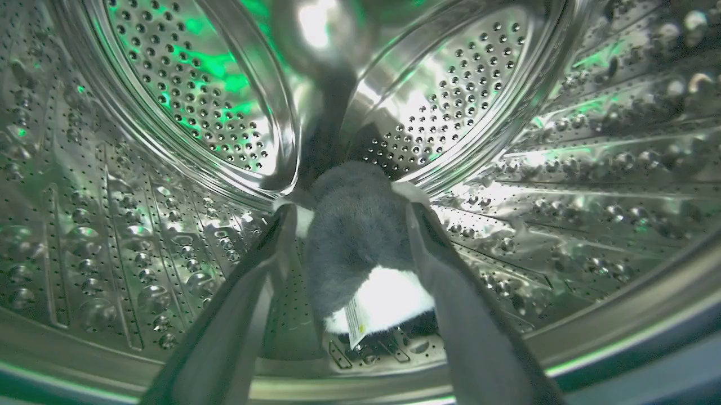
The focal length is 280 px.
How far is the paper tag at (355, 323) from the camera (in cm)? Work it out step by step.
Actual span: about 3.5 cm
Edges: (352, 298), (359, 343)
Span in the image = sqrt((359 - 352)^2 + (343 - 298)^2) = 46 px
Distance = focal length * actual span / span in the image = 280 * 3.5 / 46 = 21.3 cm
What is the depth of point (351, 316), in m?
0.223
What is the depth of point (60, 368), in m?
0.123
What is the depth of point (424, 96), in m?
0.347
